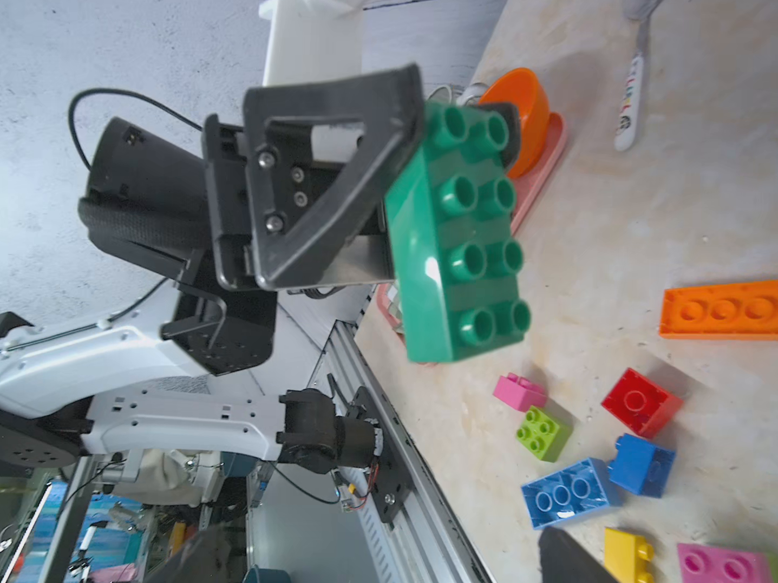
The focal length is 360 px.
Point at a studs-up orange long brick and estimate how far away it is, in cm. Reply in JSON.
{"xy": [737, 311], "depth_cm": 22.2}
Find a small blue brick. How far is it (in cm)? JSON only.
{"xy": [640, 469], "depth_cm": 22.7}
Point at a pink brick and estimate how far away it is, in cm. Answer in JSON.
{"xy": [517, 392], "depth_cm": 31.9}
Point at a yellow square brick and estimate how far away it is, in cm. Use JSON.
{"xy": [629, 552], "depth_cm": 23.3}
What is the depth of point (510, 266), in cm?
9.9
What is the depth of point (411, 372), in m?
0.506
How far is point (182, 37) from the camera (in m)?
0.481
